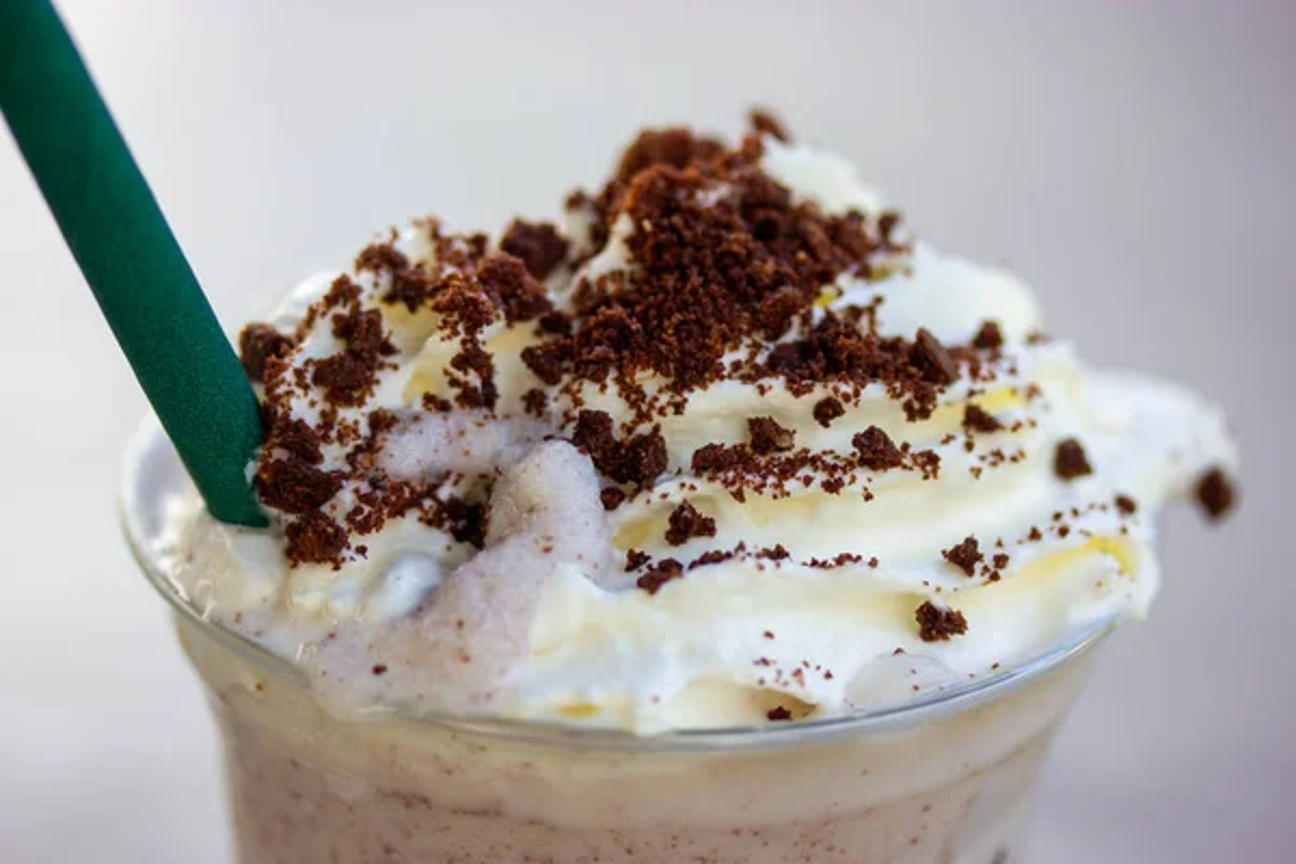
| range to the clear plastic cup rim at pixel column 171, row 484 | 22.9 centimeters |
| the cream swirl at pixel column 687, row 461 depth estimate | 21.1 centimeters |
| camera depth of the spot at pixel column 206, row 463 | 20.6 centimeters |
